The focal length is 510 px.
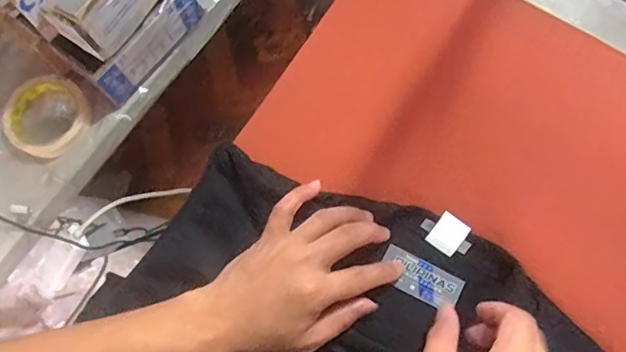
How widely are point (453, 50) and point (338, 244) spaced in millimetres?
218

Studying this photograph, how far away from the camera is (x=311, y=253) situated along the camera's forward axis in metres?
0.379

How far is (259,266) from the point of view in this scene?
1.257 feet

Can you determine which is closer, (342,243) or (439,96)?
(342,243)

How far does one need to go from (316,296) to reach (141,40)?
0.361 meters

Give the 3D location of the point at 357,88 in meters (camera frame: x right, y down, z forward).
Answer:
(0.040, -0.078, 0.454)

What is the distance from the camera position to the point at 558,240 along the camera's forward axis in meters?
0.450

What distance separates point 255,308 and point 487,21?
33.5cm

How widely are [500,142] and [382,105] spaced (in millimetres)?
112

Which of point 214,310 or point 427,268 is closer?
point 214,310

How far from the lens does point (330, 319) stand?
390mm

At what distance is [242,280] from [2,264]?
36.6cm

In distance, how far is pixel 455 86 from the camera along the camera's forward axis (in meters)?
0.465

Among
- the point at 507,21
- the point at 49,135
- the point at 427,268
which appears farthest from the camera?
the point at 49,135

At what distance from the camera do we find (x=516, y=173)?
45.9cm

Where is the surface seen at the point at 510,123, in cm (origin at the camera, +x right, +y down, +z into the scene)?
(18.0, -4.8, 46.2)

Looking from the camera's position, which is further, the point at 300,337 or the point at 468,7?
the point at 468,7

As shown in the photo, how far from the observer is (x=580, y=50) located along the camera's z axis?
0.474 metres

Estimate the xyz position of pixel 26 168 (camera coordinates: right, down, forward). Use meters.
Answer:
(-0.331, -0.008, 0.587)

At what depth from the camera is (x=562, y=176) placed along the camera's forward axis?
0.457 meters

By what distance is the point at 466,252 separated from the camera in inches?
16.80

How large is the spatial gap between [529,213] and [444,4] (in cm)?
20.9

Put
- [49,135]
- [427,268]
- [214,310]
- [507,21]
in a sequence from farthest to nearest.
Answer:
[49,135] > [507,21] > [427,268] > [214,310]
